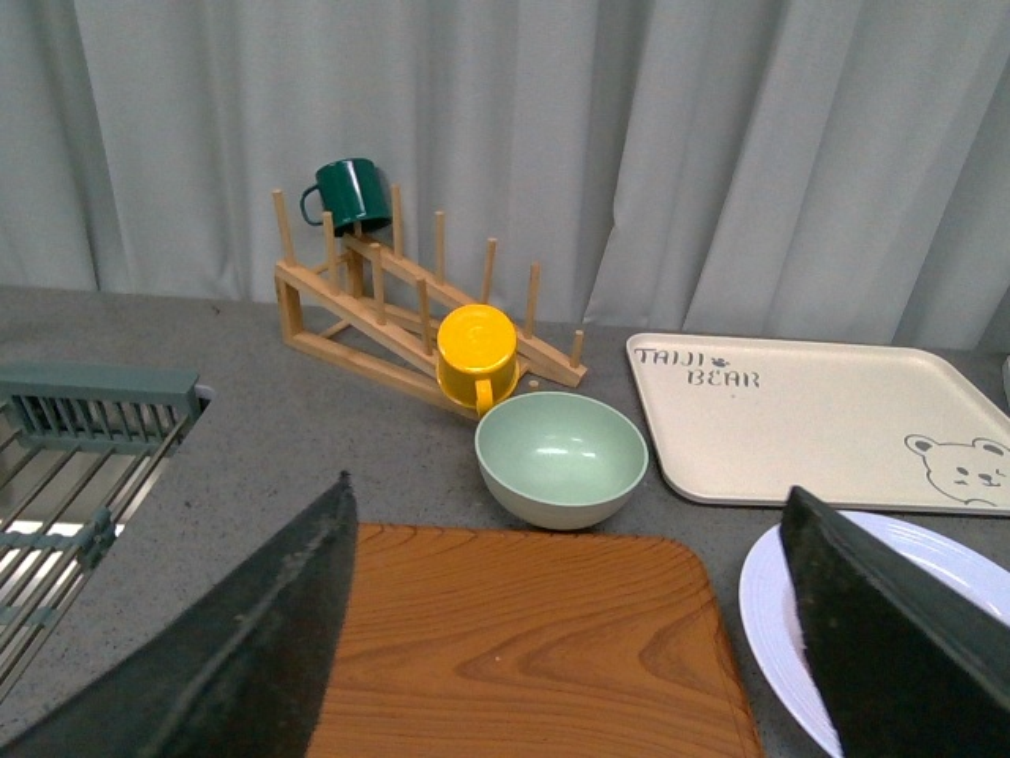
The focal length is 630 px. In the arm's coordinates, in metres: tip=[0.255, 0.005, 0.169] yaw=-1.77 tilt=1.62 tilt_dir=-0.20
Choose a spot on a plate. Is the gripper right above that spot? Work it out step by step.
Plate: at (774, 632)
Going straight down, the gripper lands: below the picture
Gap right in the picture ≈ 0.170 m
Gap up in the picture ≈ 0.203 m
Picture right, in the arm's axes = (cos(yaw), sin(yaw)) = (cos(-1.77), sin(-1.77)) = (-0.198, -0.980)
Picture up, in the arm's axes = (-sin(yaw), cos(yaw)) = (0.980, -0.198)
Move = gap right × picture right + gap up × picture up = 0.170 × (-0.198, -0.980) + 0.203 × (0.980, -0.198) = (0.165, -0.207) m
Target = tip + move = (0.255, 0.005) + (0.165, -0.207) = (0.420, -0.202) m
Distance to move = √(0.165² + (-0.207)²) = 0.265 m
Lined up (within 0.02 m)? 0.265 ≥ 0.02, so no
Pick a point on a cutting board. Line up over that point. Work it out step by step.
Cutting board: at (493, 643)
Going straight down, the gripper lands: below the picture
Gap right in the picture ≈ -0.009 m
Gap up in the picture ≈ 0.202 m
Picture right, in the arm's axes = (cos(yaw), sin(yaw)) = (cos(-1.77), sin(-1.77)) = (-0.198, -0.980)
Picture up, in the arm's axes = (-sin(yaw), cos(yaw)) = (0.980, -0.198)
Move = gap right × picture right + gap up × picture up = -0.009 × (-0.198, -0.980) + 0.202 × (0.980, -0.198) = (0.200, -0.031) m
Target = tip + move = (0.255, 0.005) + (0.200, -0.031) = (0.455, -0.026) m
Distance to move = √(0.200² + (-0.031)²) = 0.202 m
Lined up already (within 0.02 m)? 0.202 ≥ 0.02, so no
